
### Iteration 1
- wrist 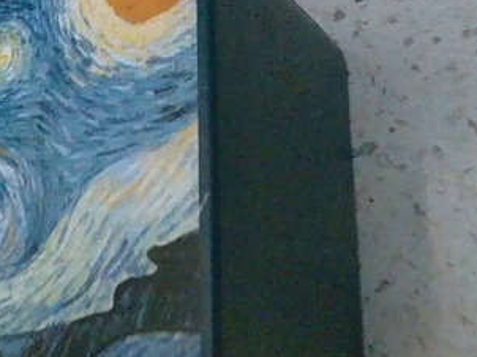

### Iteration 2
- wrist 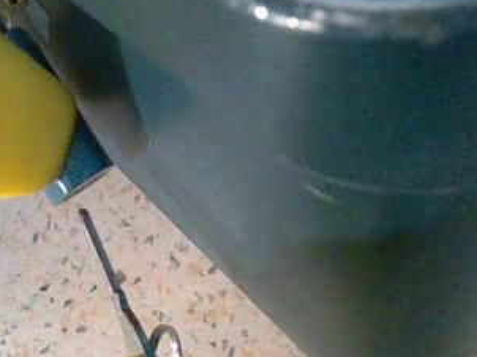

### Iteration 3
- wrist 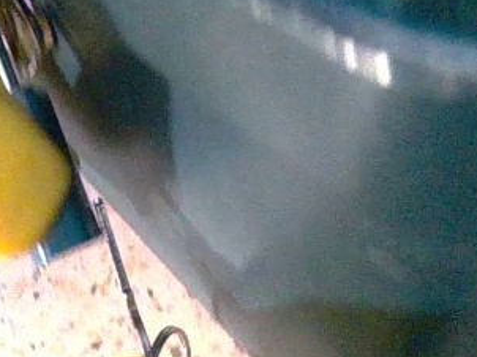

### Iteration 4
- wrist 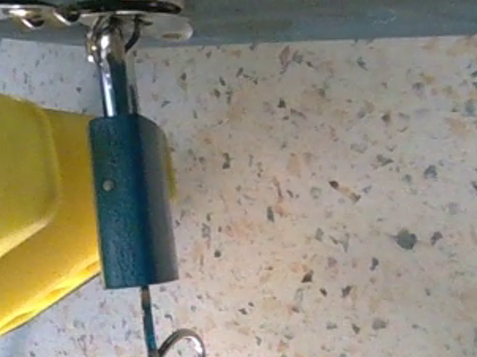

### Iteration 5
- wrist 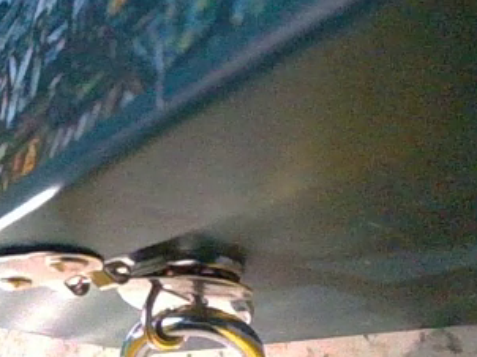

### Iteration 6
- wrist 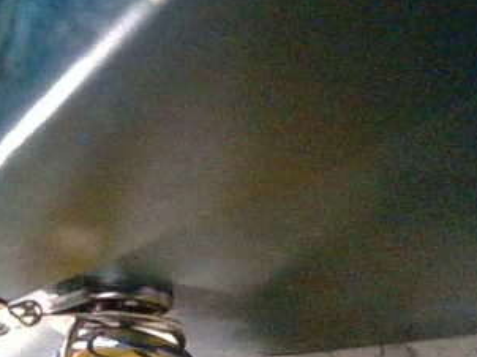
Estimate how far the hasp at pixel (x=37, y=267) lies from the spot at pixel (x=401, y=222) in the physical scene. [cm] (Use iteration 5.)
4.1

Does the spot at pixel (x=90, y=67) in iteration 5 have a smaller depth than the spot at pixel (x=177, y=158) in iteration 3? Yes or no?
Yes.

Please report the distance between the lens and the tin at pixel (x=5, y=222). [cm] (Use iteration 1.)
11.5

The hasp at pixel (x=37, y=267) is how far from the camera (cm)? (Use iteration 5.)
7.1

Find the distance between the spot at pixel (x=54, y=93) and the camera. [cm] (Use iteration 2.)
8.4

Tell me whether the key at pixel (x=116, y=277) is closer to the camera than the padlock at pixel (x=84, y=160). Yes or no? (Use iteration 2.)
No.

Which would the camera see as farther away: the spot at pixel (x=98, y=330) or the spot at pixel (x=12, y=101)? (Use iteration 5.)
spot at pixel (x=98, y=330)

